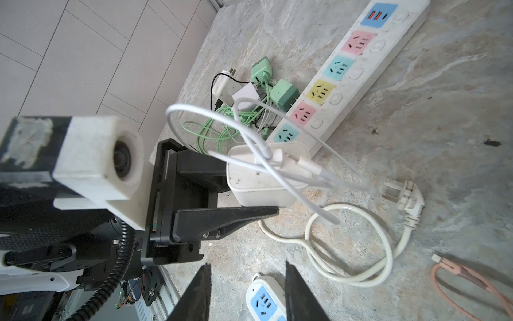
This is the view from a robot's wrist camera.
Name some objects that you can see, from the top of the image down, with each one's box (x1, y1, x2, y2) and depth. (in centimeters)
1. white extension socket: [267, 0, 430, 157]; 25.9 cm
2. green power adapter: [251, 56, 272, 83]; 37.5 cm
3. white power adapter: [212, 70, 243, 106]; 41.4 cm
4. green cable: [182, 78, 275, 154]; 48.6 cm
5. green power adapter: [270, 79, 300, 113]; 33.3 cm
6. white power adapter: [232, 83, 260, 111]; 38.4 cm
7. white power adapter: [246, 273, 286, 321]; 26.1 cm

